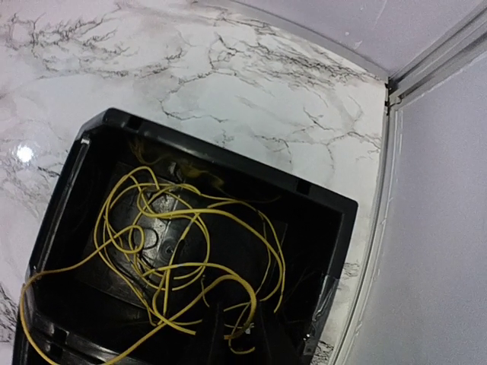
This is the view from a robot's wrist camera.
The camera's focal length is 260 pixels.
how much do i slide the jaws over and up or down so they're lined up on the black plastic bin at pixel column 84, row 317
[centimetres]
left 8.6 / down 3.1

